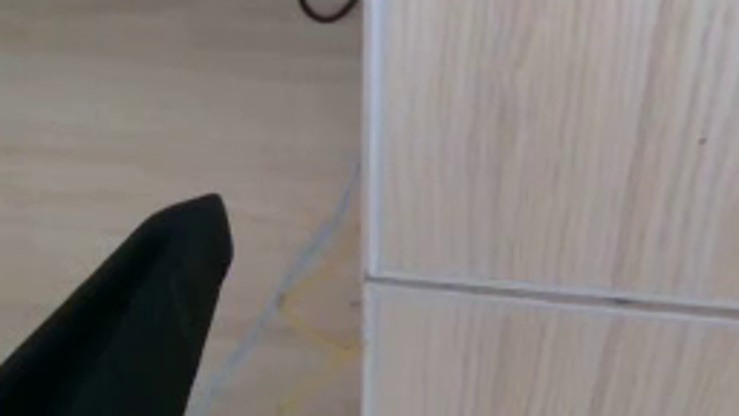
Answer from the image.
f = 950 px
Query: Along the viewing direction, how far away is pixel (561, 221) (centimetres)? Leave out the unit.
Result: 33.9
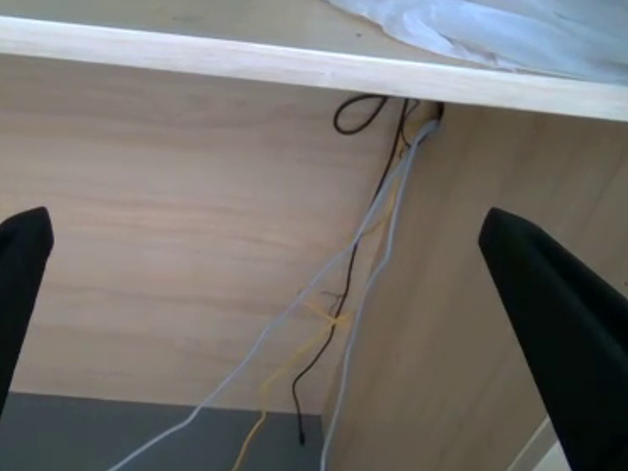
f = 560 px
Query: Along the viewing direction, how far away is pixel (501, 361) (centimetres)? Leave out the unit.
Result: 57.1
